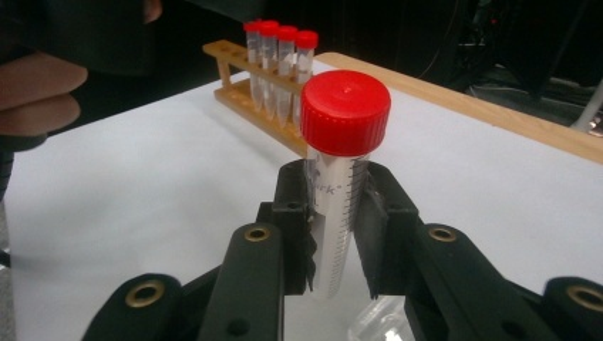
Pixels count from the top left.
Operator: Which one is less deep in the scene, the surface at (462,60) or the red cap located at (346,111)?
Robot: red cap located at (346,111)
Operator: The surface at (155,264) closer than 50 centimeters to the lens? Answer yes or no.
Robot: Yes.
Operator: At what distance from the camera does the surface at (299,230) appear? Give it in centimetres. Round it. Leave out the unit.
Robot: 7
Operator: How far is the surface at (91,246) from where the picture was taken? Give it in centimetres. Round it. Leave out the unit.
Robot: 28
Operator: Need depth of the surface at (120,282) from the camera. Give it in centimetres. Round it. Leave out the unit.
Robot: 25
